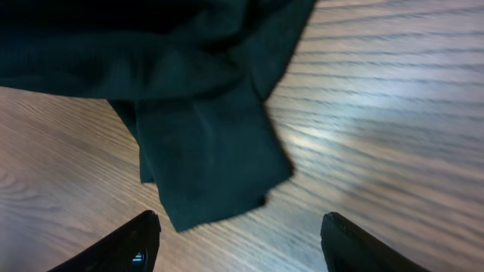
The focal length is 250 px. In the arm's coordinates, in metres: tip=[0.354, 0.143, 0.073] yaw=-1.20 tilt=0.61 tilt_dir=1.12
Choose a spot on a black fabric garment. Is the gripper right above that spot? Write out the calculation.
Black fabric garment: at (182, 60)
Spot straight below the gripper: (291, 185)
Error right in the image ≈ -0.070 m
Error up in the image ≈ 0.087 m
Image right, in the arm's axes = (cos(yaw), sin(yaw)) = (cos(-1.20), sin(-1.20)) = (0.362, -0.932)
Image up, in the arm's axes = (-sin(yaw), cos(yaw)) = (0.932, 0.362)
Move = error right × image right + error up × image up = -0.070 × (0.362, -0.932) + 0.087 × (0.932, 0.362) = (0.056, 0.097) m
Goal = tip + move = (0.354, 0.143) + (0.056, 0.097) = (0.410, 0.240) m
Distance to move = √(0.056² + 0.097²) = 0.112 m
Lined up (within 0.02 m)? 0.112 ≥ 0.02, so no
